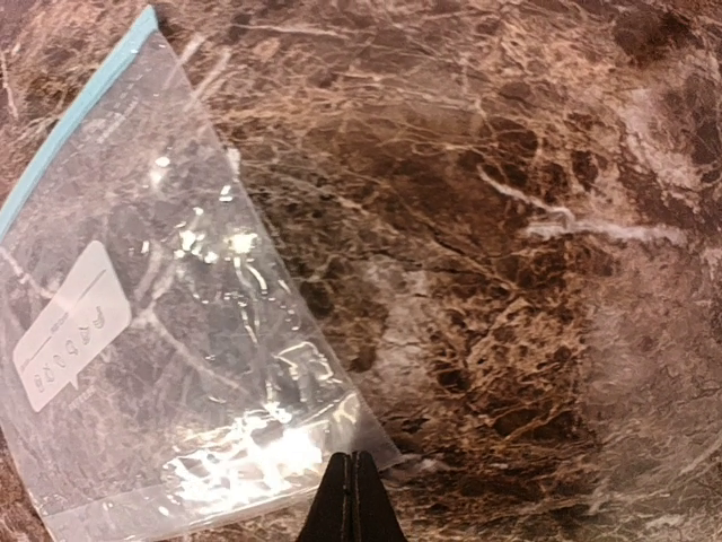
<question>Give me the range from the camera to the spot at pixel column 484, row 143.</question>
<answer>Maybe 3.5 in.</answer>
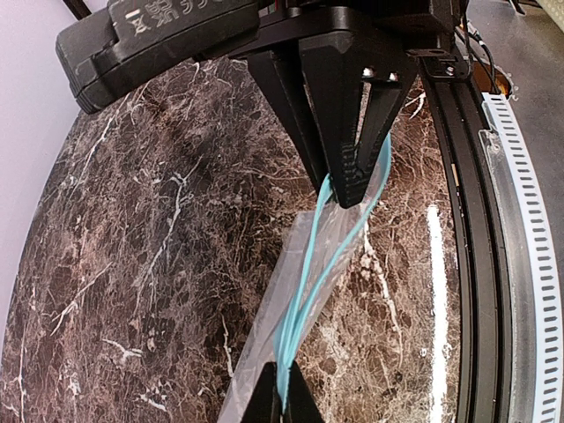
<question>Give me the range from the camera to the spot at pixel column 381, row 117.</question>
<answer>Maybe 5.1 in.</answer>
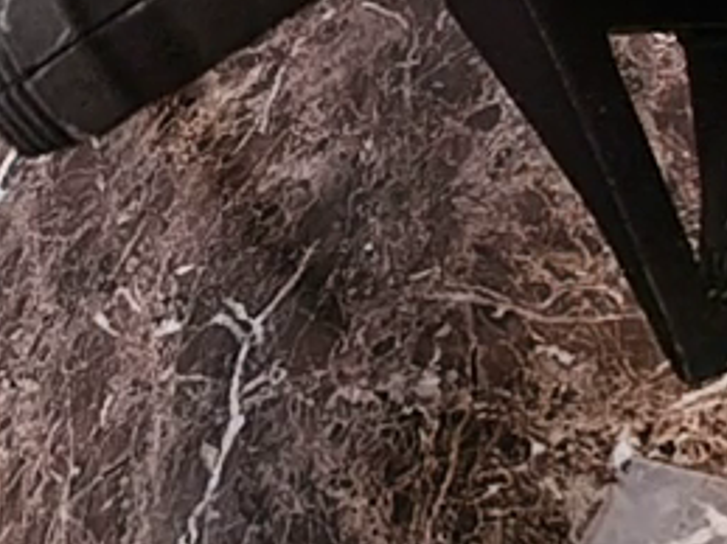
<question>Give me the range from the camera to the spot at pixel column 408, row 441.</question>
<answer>Maybe 13.8 in.</answer>
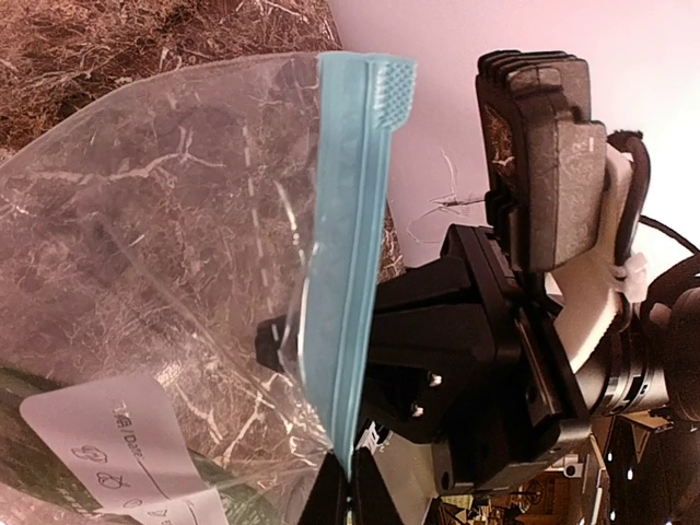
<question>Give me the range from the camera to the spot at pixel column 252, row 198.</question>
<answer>Maybe 13.5 in.</answer>
